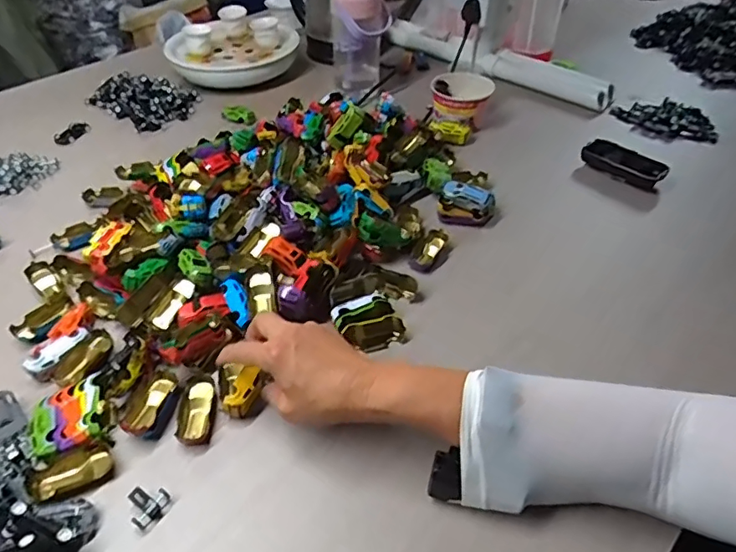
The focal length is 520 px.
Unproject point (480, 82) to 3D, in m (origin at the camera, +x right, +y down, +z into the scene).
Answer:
(0.171, -0.296, 0.810)

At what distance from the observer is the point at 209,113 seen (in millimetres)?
894

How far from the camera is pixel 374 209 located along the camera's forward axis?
653 millimetres

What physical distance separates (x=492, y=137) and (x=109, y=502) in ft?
2.203

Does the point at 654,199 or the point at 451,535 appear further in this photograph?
the point at 654,199

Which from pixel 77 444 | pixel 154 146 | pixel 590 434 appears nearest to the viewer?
pixel 590 434

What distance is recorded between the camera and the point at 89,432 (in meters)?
0.437

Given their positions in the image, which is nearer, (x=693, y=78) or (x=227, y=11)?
(x=693, y=78)

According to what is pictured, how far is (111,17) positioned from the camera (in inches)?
81.40

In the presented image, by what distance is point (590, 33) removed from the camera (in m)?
0.966

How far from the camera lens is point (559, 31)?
962mm

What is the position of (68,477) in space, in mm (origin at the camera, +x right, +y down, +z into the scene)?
(-251, 168, 429)

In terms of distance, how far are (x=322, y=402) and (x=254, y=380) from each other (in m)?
0.099

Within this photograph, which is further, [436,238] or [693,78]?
[693,78]

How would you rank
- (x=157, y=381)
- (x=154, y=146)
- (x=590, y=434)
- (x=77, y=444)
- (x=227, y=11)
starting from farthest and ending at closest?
(x=227, y=11), (x=154, y=146), (x=157, y=381), (x=77, y=444), (x=590, y=434)

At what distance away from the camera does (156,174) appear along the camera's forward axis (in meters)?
0.697

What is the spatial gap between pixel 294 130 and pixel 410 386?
1.489 feet

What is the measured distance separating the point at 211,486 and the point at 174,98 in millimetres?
697

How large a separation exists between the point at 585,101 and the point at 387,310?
53.9cm

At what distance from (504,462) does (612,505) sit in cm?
9.0

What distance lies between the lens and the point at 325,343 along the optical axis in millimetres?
434

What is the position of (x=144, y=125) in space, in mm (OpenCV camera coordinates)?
(-371, -250, 855)

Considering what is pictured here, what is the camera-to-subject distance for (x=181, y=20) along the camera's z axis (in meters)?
1.450
